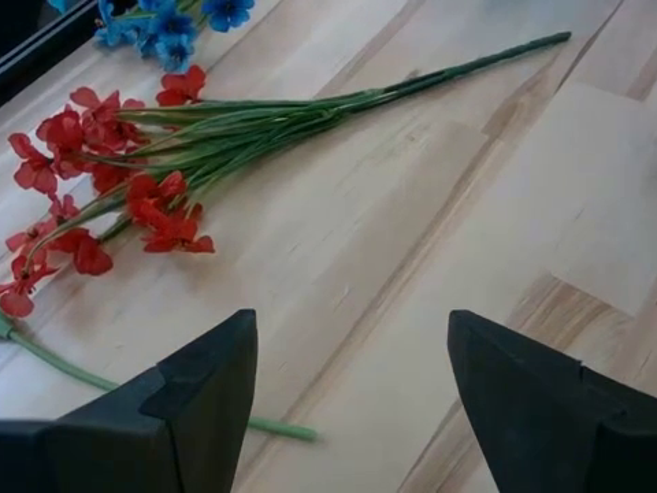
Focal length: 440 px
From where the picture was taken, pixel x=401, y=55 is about 12 inches away.
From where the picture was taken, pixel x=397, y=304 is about 8 inches away.
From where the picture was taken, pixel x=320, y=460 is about 7 inches away.
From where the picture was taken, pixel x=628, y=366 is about 7 inches away.
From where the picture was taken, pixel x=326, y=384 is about 8 inches away.
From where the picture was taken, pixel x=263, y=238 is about 10 inches away.
